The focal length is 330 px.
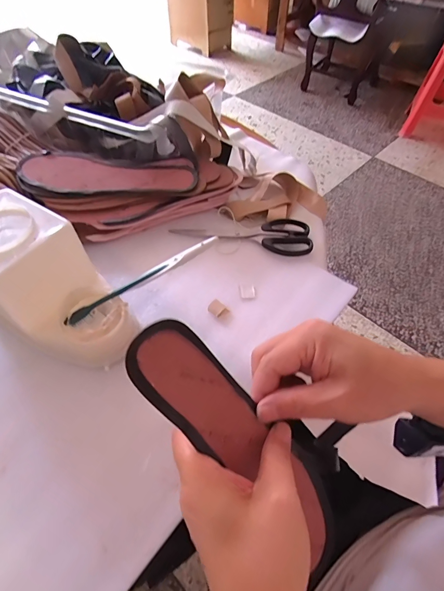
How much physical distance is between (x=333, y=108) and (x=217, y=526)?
7.805 ft

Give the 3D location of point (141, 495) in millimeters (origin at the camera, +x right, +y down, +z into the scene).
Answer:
(-70, 174, 287)

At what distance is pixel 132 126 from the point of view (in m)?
0.46

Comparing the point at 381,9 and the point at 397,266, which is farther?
the point at 381,9

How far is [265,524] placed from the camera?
198mm

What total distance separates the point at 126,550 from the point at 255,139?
66.6 centimetres

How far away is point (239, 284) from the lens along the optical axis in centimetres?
42.0

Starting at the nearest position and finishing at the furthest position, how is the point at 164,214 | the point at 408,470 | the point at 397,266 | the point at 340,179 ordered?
the point at 408,470
the point at 164,214
the point at 397,266
the point at 340,179

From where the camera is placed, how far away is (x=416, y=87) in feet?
7.11

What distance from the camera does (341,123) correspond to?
1.98 metres

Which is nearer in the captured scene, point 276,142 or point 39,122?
point 39,122

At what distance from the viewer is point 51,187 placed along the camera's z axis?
456 mm

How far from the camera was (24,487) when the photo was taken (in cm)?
28.7

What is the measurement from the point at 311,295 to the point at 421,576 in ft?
0.92

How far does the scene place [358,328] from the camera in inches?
47.18

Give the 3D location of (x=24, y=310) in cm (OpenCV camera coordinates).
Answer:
(-18.7, 1.5, 31.4)

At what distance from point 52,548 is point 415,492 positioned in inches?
14.08

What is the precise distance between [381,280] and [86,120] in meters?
1.19

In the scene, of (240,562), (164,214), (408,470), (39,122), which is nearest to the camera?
(240,562)

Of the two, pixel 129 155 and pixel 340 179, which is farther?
pixel 340 179

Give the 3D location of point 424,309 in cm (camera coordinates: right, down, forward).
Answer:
(75.7, 5.1, 123.6)

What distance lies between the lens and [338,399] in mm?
237

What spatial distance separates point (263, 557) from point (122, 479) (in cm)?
15.7
